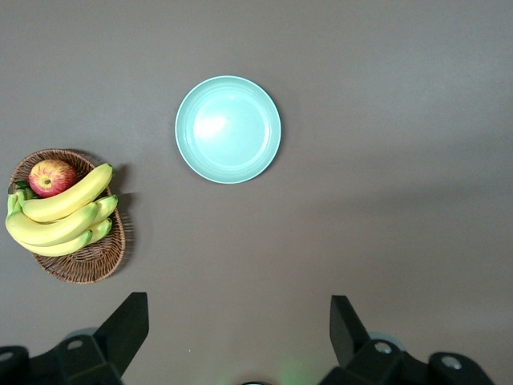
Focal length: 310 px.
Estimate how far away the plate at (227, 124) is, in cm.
56.8
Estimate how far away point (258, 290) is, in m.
0.67
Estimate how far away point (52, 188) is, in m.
0.56
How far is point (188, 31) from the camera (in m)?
0.57
